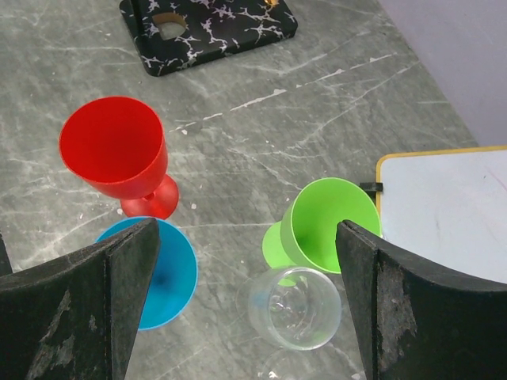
Query: The blue bowl @ <173, 285> — depth (inches)?
Result: The estimated depth of the blue bowl @ <173, 285> from the camera is 11.9 inches.
Query: What's the actual width across the red goblet @ <112, 144> (inches)?
Result: For the red goblet @ <112, 144>, the width is 3.1 inches.
Query: What's the camera depth reading for the red goblet @ <112, 144> (inches)?
Result: Relative to the camera, the red goblet @ <112, 144> sits at a depth of 12.2 inches.
Query: I'm wondering how far the red goblet @ <112, 144> is from the blue bowl @ <173, 285>. [inches]
Result: The real-world distance between the blue bowl @ <173, 285> and the red goblet @ <112, 144> is approximately 6.0 inches.
